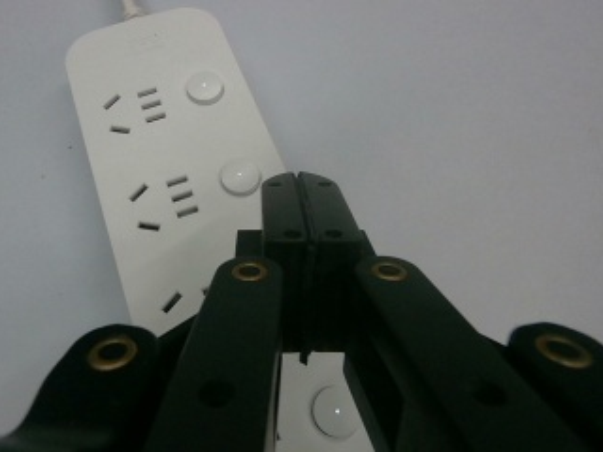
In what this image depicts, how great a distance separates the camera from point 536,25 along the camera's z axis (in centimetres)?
23.3

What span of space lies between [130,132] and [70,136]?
0.05 meters

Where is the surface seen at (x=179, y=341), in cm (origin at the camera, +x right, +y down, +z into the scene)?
(-2.1, 2.0, 6.9)

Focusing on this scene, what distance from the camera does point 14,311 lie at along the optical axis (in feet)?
0.50

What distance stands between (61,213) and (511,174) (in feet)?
0.67

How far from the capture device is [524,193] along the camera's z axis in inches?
7.62

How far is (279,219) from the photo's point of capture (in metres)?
0.09

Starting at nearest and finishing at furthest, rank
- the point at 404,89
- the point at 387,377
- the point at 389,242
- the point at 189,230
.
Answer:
the point at 387,377 → the point at 189,230 → the point at 389,242 → the point at 404,89

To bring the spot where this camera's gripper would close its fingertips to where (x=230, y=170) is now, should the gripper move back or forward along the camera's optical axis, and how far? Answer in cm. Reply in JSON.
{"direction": "forward", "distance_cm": 4.0}

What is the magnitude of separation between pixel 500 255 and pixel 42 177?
0.20 metres

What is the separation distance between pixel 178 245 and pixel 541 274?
0.15 metres

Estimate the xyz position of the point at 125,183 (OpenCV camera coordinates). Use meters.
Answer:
(-0.064, -0.015, 0.144)

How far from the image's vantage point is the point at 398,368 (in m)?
0.06

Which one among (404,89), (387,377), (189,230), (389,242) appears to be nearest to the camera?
(387,377)

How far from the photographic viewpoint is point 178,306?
13.1 cm

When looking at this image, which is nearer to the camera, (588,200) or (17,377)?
(17,377)

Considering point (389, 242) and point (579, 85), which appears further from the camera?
point (579, 85)

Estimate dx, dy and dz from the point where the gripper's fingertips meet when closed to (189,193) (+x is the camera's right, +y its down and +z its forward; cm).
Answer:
(-3.6, -0.7, 3.8)

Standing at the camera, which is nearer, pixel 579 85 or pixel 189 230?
pixel 189 230

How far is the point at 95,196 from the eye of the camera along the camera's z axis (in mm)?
173

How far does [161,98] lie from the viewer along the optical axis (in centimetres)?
15.9

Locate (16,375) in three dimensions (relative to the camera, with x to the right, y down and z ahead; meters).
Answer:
(-0.108, 0.057, 0.145)

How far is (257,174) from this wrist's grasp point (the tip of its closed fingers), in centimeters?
4.5

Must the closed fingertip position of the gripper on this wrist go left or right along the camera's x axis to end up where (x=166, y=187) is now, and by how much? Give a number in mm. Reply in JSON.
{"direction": "left", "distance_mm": 45}

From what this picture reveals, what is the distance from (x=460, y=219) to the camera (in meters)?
0.19

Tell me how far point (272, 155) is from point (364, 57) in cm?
9.7

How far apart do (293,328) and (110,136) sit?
110mm
